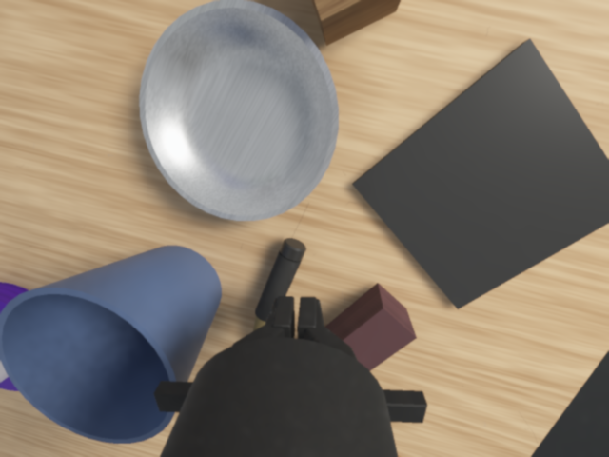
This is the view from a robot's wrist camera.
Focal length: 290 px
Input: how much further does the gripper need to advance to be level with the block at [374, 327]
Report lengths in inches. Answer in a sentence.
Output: The block at [374, 327] lies ahead of the gripper tips, along the gripper axis, by 0.3 inches.
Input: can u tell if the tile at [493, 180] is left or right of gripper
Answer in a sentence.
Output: To bring the tool in line with the tile at [493, 180], nudge it right.
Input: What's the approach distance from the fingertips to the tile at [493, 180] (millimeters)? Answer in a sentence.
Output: The approach-axis offset between the TCP and the tile at [493, 180] is 35 millimeters.
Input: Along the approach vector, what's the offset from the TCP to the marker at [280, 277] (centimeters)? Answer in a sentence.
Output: The axial distance from the jaws to the marker at [280, 277] is 2.8 centimeters.
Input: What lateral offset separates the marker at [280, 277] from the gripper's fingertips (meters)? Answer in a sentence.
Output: The lateral shift required before the jaws line up with the marker at [280, 277] is 0.012 meters to the left.
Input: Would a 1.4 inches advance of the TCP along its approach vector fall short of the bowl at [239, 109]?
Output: Yes
